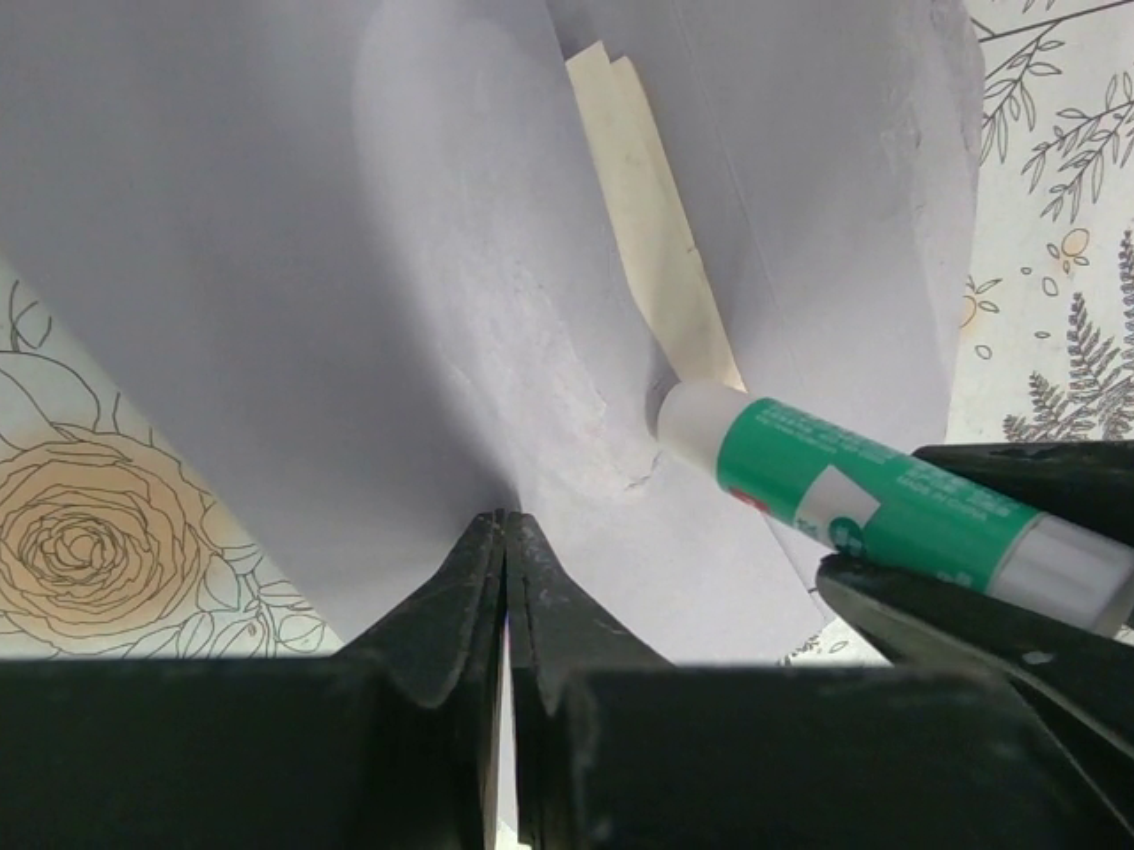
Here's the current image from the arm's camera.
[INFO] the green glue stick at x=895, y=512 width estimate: 0.017 meters
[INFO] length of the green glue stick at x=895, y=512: 0.078 meters
